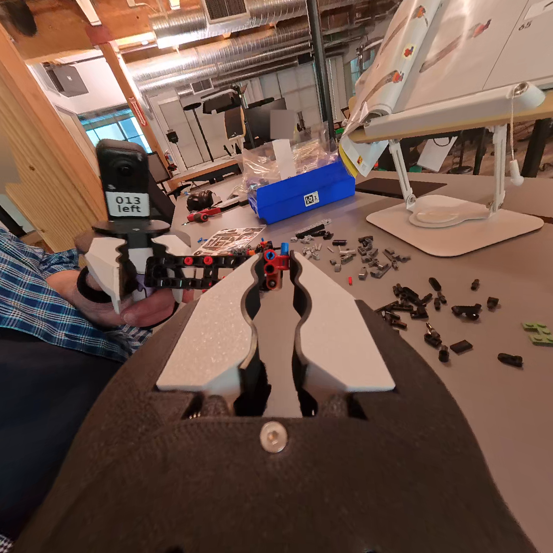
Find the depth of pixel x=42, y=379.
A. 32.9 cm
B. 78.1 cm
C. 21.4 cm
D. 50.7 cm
C. 21.4 cm
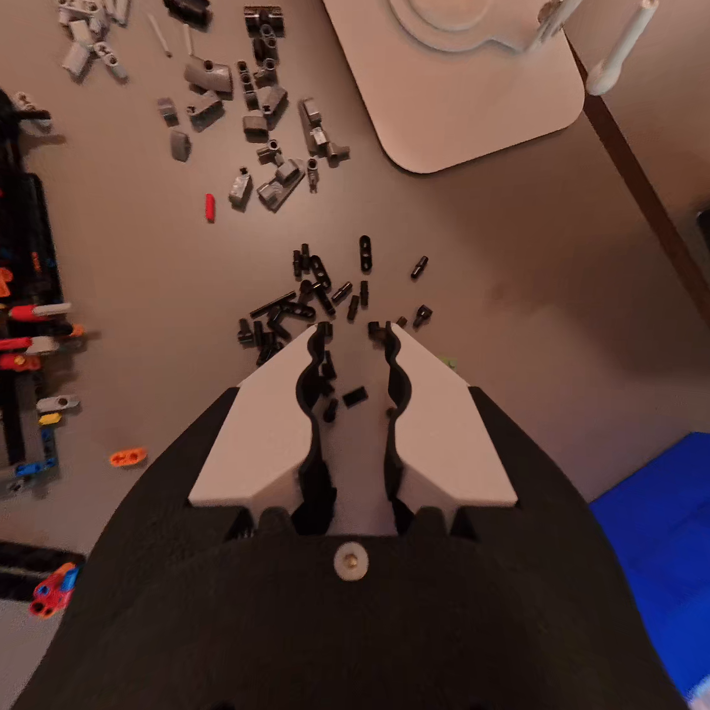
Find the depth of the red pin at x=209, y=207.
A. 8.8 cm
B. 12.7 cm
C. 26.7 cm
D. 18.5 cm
D. 18.5 cm
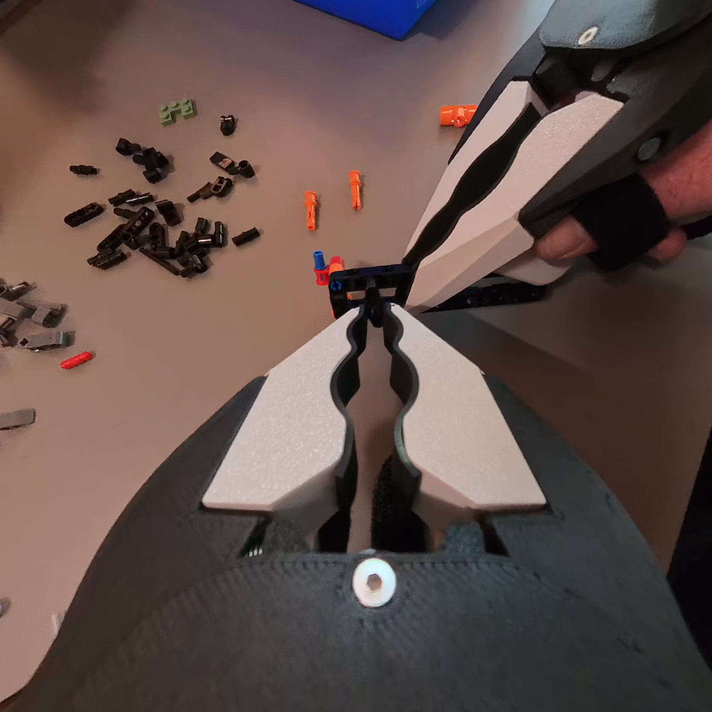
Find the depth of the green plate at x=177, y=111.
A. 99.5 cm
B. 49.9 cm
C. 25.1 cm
C. 25.1 cm
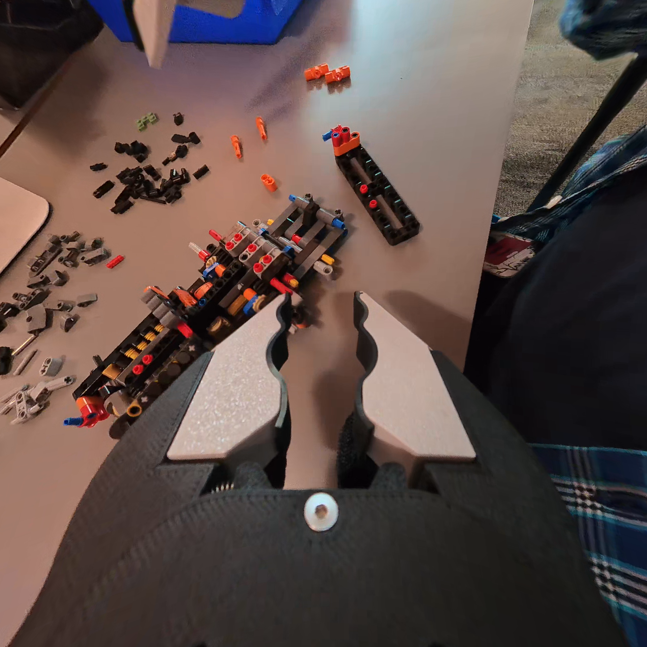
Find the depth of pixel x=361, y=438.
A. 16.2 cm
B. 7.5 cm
B. 7.5 cm
